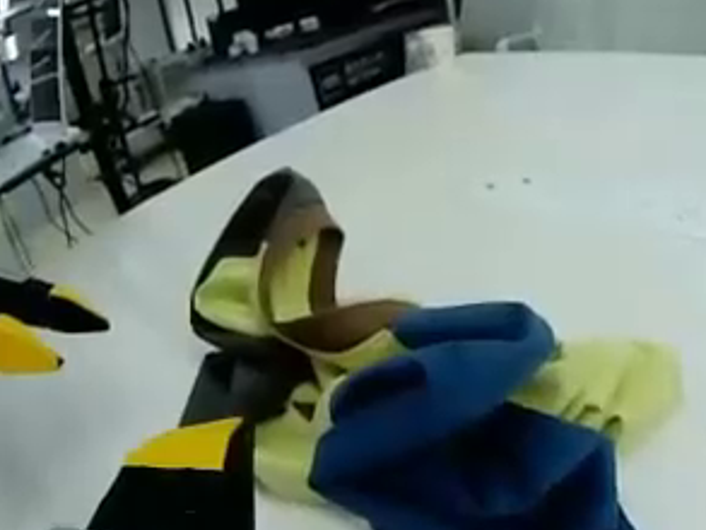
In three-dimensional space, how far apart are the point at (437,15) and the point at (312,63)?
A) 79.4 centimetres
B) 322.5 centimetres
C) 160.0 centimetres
A
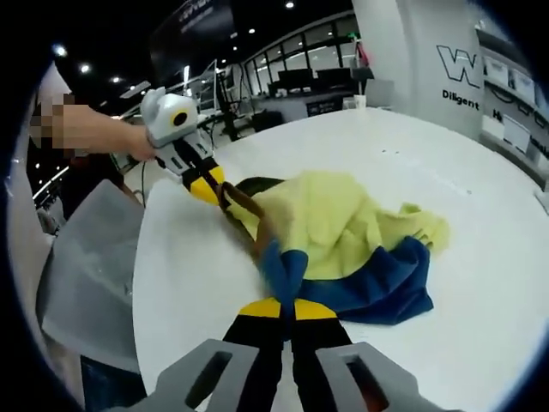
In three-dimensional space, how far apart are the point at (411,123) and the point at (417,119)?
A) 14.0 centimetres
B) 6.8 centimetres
A
